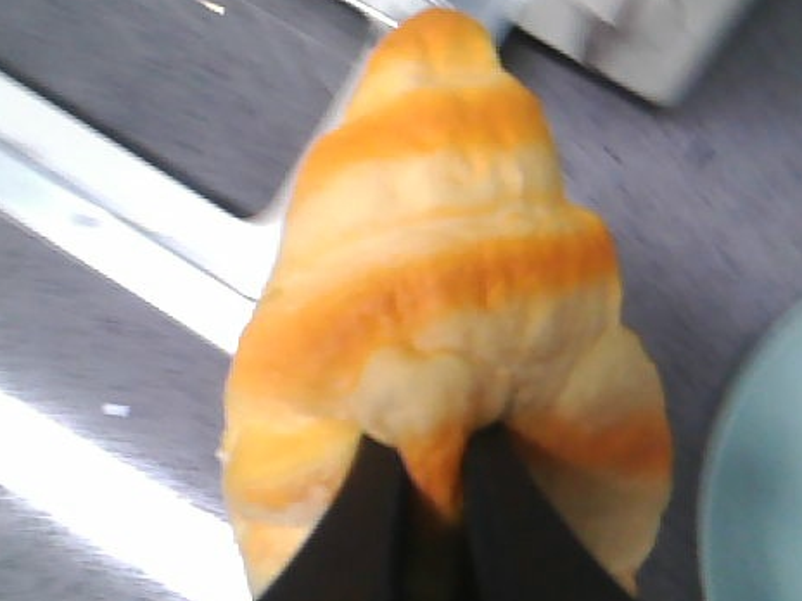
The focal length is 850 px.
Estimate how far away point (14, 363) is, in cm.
31.5
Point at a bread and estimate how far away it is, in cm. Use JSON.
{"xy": [441, 303], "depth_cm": 11.8}
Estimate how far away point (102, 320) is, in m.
0.320
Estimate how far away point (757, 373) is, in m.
0.302
